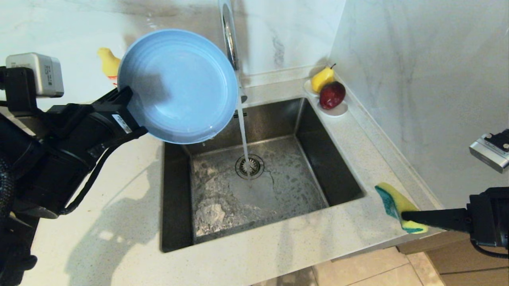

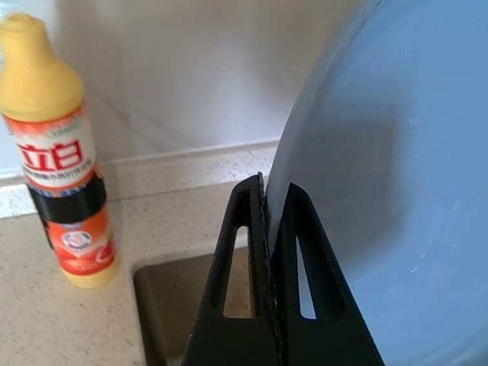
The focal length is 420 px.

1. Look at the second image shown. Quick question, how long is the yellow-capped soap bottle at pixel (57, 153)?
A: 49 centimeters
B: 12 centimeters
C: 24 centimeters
C
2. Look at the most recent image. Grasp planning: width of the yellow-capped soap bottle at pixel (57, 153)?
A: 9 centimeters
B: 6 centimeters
B
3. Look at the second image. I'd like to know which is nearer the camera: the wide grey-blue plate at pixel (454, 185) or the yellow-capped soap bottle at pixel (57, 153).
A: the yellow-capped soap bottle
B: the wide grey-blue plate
B
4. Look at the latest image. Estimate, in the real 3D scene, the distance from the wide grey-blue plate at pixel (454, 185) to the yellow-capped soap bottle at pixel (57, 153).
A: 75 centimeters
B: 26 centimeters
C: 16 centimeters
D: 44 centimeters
B
